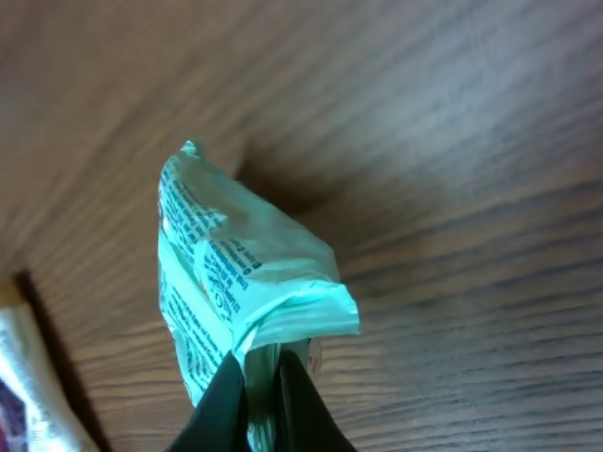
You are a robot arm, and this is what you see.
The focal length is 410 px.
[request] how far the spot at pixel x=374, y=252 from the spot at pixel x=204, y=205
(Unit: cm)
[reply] I get 8.6 cm.
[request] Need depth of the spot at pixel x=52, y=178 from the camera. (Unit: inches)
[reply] Somewhere near 10.4 in.
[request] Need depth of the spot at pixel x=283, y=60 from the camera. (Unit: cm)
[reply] About 17.9 cm.
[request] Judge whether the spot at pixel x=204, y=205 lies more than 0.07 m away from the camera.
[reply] yes
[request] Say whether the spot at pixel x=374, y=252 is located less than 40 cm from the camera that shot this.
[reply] yes
